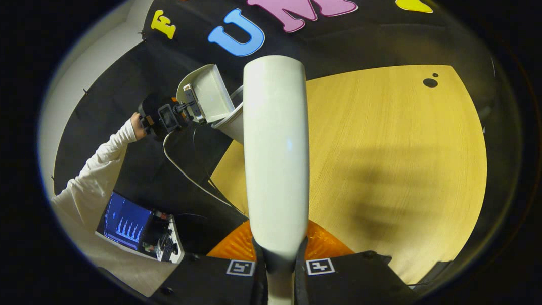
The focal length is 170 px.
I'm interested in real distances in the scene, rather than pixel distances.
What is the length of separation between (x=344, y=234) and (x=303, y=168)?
0.32 meters

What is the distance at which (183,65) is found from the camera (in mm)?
837

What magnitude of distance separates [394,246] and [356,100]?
20.58 inches

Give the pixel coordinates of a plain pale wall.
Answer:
(83,76)

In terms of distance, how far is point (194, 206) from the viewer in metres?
1.33

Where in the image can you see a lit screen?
(124, 220)

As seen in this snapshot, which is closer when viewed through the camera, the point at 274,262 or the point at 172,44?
the point at 274,262

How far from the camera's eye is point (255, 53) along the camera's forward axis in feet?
2.31

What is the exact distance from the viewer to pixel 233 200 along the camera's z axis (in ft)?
2.20

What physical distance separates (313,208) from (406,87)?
544 millimetres

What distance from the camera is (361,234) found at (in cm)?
26.7

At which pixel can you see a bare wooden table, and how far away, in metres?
[397, 167], 0.291 metres

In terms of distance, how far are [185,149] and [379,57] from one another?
1375 mm

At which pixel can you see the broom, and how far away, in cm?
(275, 152), 8.5 cm

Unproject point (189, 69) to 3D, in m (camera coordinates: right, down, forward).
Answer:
(-0.557, -0.629, 0.862)

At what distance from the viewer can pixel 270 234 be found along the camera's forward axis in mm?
88

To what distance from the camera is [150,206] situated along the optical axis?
1.10 m

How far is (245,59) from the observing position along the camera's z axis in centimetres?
76.7

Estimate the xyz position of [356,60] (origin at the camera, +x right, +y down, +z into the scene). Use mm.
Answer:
(368, -451, 528)

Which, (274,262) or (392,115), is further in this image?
(392,115)

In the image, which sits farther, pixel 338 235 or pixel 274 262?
pixel 338 235
